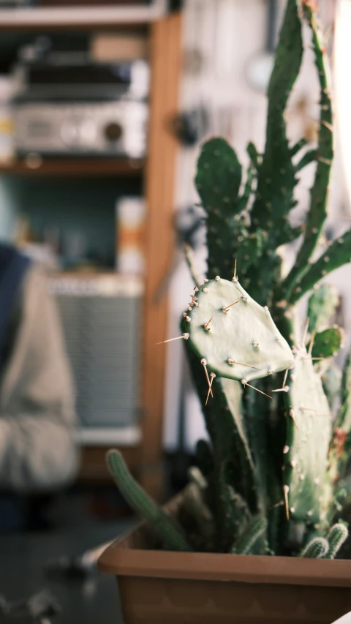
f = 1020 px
Input: Tell me which of the wooden beam near (159, 235) and the thin cactus branch near (321, 159) sits nearer to the lens.
Output: the thin cactus branch
Input: Check which of the point at (235, 425) and the electronic device near (104, 352) is farther from the camera.
Output: the electronic device near (104, 352)
Input: Give me the depth of the point at (295, 284). Measure in feet.
Output: 3.7 feet
Input: I'd like to know the distance between the electronic device near (104, 352) and the thin cactus branch near (321, 159). Measure in feet.
Output: 5.6 feet
Input: What's the range from the camera to the point at (77, 9)? Measure in feet.
Output: 9.0 feet
Input: So how far away from us is the point at (116, 346) in this picture? Measure in feet.
Output: 9.0 feet
Input: How much is the distance from the point at (116, 346) to the wooden beam near (159, 235)? Measure in feet.
Output: 1.0 feet
Input: How much is the distance from the point at (295, 284) to the point at (235, 425)? Measure in feet.
Output: 0.6 feet
